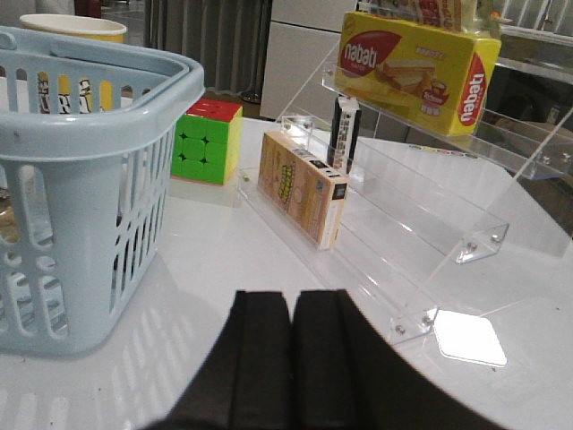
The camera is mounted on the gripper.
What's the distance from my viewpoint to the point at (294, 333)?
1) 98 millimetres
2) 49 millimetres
1) 98 millimetres
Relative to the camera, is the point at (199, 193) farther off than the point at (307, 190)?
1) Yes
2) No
1) Yes
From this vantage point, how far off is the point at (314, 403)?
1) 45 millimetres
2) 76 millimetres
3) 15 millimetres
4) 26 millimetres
2) 76 millimetres
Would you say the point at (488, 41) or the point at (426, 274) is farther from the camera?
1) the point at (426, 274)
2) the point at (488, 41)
1) the point at (426, 274)
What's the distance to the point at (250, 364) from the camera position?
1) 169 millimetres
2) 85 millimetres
2) 85 millimetres
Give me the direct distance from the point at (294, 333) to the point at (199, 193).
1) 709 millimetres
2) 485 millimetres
2) 485 millimetres
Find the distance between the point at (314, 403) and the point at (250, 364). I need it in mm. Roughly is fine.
15 millimetres
